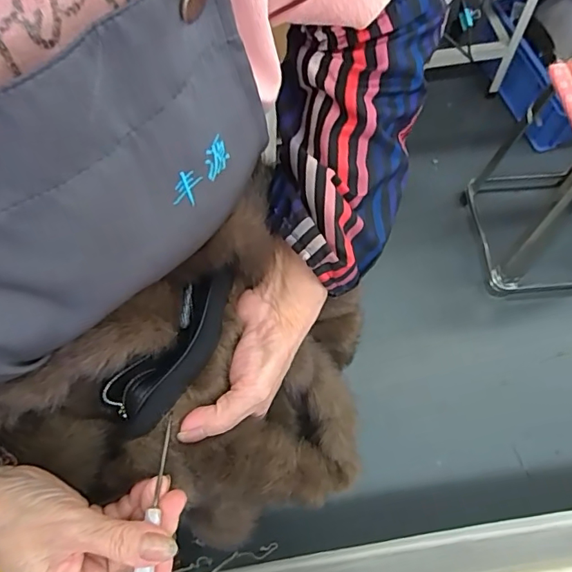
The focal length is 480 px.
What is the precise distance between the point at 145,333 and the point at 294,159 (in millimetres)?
137

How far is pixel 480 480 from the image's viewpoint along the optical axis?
1.141m

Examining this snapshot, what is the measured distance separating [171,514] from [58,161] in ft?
0.609

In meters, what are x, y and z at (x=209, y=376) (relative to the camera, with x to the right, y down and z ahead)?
(-0.046, 0.057, 0.291)

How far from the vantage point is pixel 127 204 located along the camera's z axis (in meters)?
0.218

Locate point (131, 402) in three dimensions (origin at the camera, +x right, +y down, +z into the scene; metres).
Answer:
(-0.095, 0.074, 0.293)

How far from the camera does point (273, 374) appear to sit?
291 millimetres

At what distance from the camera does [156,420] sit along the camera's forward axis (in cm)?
28.4

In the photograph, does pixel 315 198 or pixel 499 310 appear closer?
pixel 315 198

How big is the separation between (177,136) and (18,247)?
8.0 cm

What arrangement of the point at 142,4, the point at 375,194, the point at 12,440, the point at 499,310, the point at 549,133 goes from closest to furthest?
the point at 142,4 → the point at 12,440 → the point at 375,194 → the point at 499,310 → the point at 549,133

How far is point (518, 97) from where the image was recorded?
1.723m

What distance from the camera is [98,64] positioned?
183 millimetres

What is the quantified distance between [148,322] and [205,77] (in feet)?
0.419

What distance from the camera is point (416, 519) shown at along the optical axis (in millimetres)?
1094

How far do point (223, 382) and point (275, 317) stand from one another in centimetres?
5.2

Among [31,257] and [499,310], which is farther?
[499,310]

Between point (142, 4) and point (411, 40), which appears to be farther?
point (411, 40)

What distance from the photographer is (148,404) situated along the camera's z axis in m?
0.285

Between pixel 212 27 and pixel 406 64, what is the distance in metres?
0.132

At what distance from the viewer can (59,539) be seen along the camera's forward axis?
0.730 feet

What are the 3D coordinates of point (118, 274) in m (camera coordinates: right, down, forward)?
(-0.078, -0.004, 0.231)

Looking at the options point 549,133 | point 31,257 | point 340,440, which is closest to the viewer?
point 31,257
